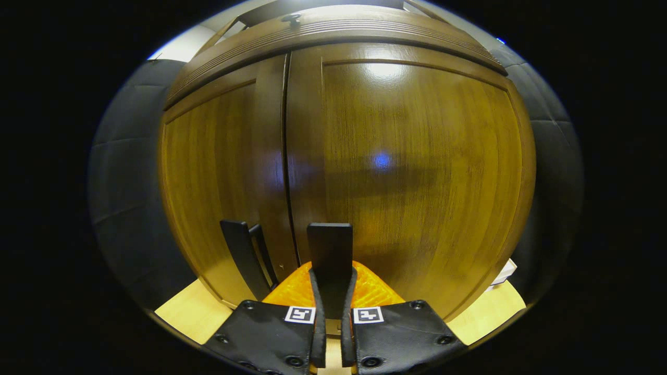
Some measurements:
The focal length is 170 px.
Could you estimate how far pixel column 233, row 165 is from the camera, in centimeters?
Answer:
about 13.5 cm
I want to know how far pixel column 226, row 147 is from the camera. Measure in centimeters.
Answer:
about 13.2 cm
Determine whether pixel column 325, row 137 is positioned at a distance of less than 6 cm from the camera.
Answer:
no
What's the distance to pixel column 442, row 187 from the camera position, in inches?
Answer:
about 4.4 in
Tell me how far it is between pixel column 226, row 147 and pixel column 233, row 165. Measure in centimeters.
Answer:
about 2.3 cm
